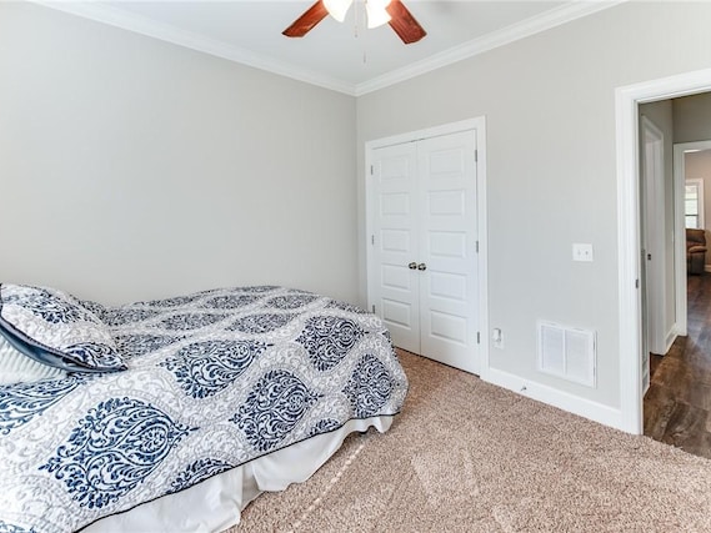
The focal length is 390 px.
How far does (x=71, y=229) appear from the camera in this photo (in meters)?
2.48

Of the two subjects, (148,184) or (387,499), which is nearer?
(387,499)

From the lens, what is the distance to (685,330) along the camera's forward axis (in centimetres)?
398

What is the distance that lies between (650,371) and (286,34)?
3678 mm

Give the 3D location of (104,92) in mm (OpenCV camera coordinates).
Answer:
(-1582, -1097, 2555)

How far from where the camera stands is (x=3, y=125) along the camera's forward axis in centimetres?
226

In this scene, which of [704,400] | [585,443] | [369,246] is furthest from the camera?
[369,246]

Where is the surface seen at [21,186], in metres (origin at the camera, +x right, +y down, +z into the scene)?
(-1.89, -0.45, 2.32)

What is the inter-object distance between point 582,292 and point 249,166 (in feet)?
8.61

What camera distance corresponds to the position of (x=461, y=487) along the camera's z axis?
6.08 ft

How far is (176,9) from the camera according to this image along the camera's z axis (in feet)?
8.23

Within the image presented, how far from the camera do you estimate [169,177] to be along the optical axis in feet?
9.29

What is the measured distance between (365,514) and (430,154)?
266cm

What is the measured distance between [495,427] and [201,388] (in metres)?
1.72

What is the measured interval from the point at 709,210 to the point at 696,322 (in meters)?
5.04

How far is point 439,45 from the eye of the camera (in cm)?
297

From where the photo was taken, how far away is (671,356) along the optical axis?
11.4ft

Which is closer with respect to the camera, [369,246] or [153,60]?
[153,60]

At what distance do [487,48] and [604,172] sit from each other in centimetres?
128

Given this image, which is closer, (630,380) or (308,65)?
(630,380)

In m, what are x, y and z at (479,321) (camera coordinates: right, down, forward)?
(0.98, 0.44, 3.08)

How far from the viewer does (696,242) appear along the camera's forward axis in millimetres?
7711

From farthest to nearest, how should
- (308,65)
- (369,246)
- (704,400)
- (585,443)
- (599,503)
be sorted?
(369,246)
(308,65)
(704,400)
(585,443)
(599,503)
